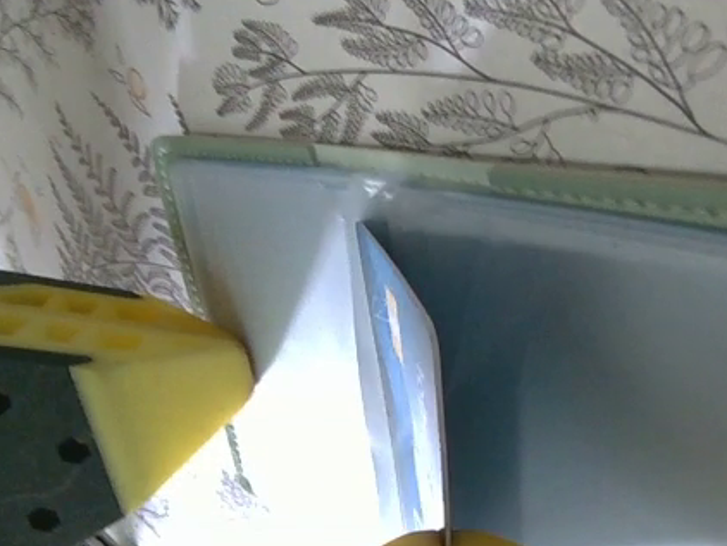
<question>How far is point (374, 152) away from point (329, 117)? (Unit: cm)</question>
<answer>A straight line from point (374, 152) to point (329, 117) would be 1.3 cm long.</answer>
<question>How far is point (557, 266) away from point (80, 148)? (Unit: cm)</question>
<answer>A straight line from point (557, 266) to point (80, 148) would be 17.2 cm long.</answer>
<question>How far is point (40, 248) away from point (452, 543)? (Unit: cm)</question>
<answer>A straight line from point (40, 248) to point (452, 543) would be 25.4 cm long.</answer>
